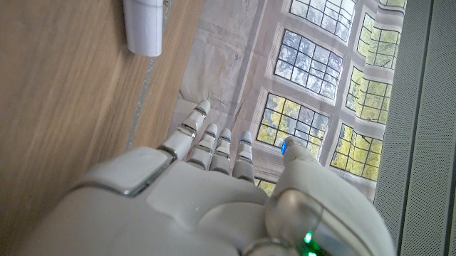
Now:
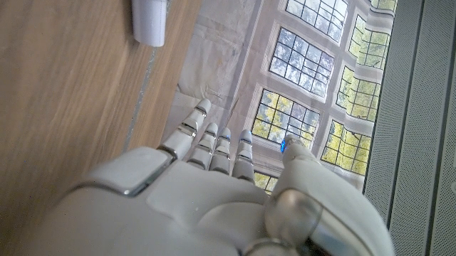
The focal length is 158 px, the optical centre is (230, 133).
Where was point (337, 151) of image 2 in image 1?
[347, 155]
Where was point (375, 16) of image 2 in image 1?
[384, 14]
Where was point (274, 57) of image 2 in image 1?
[279, 59]
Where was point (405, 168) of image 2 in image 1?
[419, 171]
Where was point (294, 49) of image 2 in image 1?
[300, 50]
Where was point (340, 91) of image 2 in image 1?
[349, 93]
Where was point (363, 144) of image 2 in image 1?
[374, 147]
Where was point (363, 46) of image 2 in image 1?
[372, 45]
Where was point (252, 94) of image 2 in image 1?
[257, 98]
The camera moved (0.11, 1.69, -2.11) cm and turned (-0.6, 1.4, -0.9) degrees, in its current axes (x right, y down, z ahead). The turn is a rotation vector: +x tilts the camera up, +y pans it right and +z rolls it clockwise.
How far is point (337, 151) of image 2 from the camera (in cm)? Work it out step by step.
Same point in image 1: (347, 155)
Lens distortion: small
Corrected for the turn = (347, 155) rotated by (0.6, -1.4, 0.9) degrees = (341, 155)
Parallax in x = 341 - 337 = 4 px, too small to triangulate
Depth ≈ 67.1 cm
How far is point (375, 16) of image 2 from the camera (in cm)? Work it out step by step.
Same point in image 1: (384, 14)
Lens distortion: small, but non-square pixels can throw off triangulation
Depth ≈ 73.9 cm
